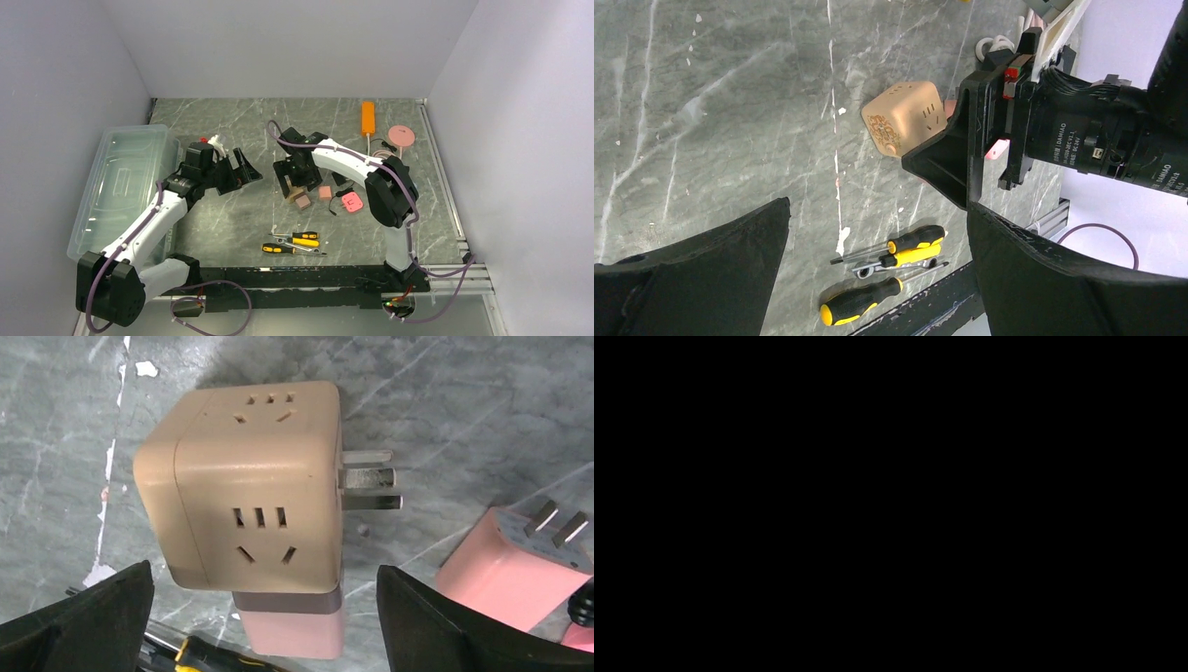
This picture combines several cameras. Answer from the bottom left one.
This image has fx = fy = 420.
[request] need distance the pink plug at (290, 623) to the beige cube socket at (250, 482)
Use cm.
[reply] 7.1 cm
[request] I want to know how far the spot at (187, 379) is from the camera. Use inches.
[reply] 6.3 in
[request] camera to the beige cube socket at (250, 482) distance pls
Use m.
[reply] 0.113 m
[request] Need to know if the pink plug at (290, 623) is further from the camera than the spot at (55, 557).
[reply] no
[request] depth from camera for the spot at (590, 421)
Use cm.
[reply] 15.2 cm
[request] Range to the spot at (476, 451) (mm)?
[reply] 163 mm
